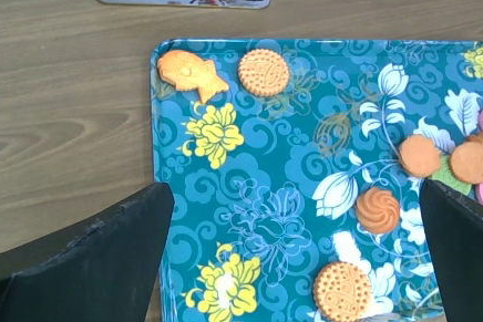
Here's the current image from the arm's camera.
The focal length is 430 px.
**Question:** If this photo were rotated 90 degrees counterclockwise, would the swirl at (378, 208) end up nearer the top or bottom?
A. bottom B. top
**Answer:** B

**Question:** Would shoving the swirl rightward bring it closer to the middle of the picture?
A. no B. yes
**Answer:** A

